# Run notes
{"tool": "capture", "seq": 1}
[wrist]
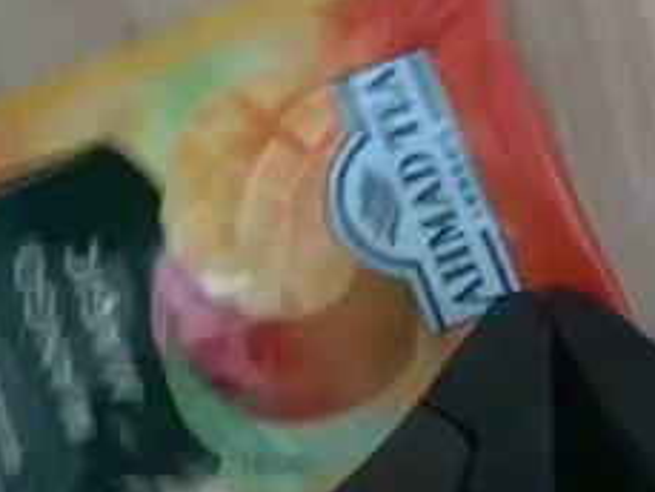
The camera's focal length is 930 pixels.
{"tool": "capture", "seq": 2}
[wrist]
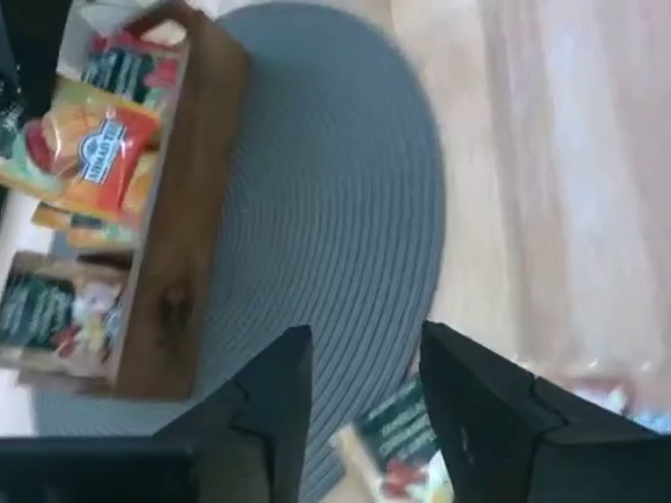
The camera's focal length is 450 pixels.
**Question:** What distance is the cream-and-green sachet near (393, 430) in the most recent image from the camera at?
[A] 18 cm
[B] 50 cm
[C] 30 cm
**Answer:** A

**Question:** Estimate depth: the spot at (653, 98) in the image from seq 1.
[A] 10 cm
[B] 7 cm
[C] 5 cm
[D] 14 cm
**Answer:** A

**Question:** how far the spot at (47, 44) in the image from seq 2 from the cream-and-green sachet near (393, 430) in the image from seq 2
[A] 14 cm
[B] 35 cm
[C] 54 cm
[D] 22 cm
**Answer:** D

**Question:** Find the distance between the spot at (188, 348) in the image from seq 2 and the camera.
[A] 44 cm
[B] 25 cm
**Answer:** B

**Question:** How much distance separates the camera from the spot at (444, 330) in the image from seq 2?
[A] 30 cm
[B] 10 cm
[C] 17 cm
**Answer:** B

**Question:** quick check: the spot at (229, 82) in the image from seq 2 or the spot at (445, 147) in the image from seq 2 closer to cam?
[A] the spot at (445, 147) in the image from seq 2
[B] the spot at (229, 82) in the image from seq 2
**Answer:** A

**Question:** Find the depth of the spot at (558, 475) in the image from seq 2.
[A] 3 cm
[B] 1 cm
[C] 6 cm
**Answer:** C

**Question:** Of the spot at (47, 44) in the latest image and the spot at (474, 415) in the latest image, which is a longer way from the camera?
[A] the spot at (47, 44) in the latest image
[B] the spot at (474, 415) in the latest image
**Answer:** A

